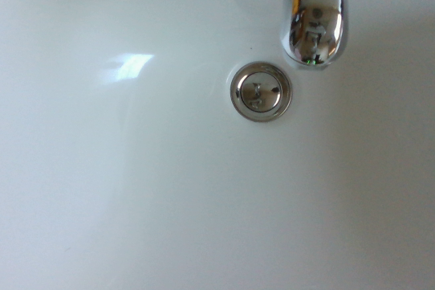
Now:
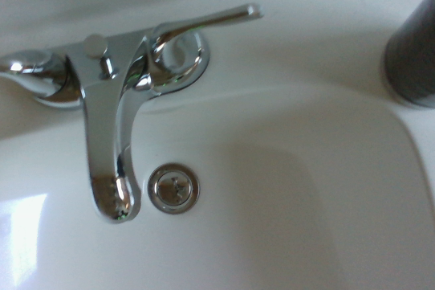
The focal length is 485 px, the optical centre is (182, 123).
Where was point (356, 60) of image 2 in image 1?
out of view
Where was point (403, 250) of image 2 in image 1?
out of view
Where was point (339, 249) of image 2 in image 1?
out of view
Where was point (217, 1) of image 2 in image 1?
out of view
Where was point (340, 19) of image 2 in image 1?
out of view
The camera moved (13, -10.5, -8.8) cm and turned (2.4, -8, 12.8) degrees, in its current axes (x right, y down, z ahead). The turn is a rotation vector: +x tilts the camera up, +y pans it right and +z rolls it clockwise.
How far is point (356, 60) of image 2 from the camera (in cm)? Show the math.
Match in image 1: out of view, so can't triangulate
Depth by eye: about 34.8 cm
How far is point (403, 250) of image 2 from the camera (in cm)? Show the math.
Match in image 1: out of view, so can't triangulate
Depth by eye: about 33.4 cm
